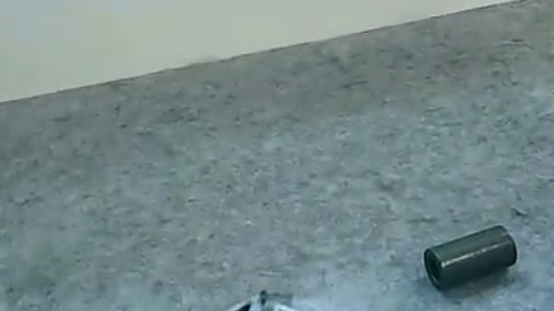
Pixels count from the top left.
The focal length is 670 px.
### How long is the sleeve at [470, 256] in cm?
Around 3.7 centimetres

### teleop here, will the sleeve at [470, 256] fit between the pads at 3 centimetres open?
Yes

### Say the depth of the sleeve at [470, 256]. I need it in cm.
Around 27.4 centimetres

